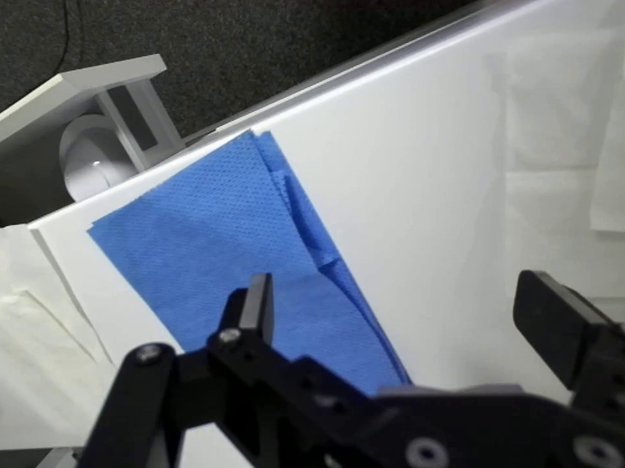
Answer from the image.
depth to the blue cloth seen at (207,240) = 34.3 centimeters
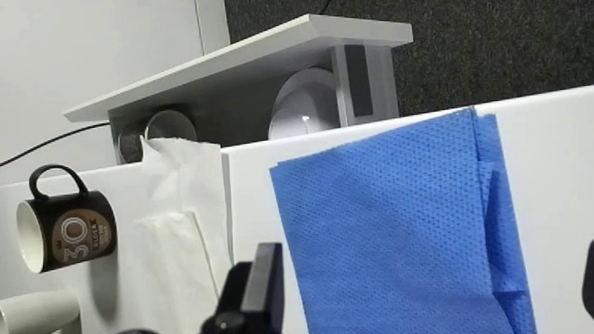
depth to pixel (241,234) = 51.1 centimeters
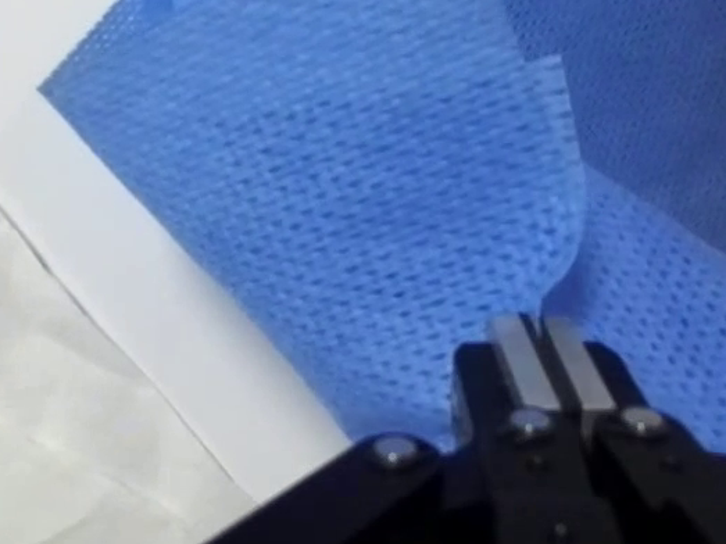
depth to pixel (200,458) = 30.9 centimeters
